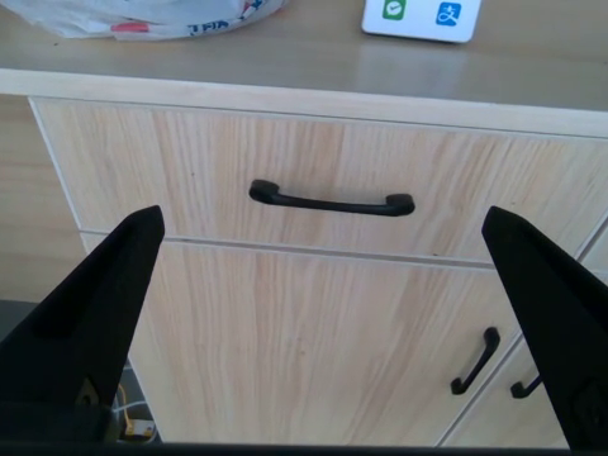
camera range to the surface at [337, 138]	28.4 centimeters.
camera range to the surface at [517, 61]	33.8 centimeters.
camera range to the surface at [6, 316]	119.5 centimeters.
camera range to the surface at [380, 53]	33.1 centimeters.
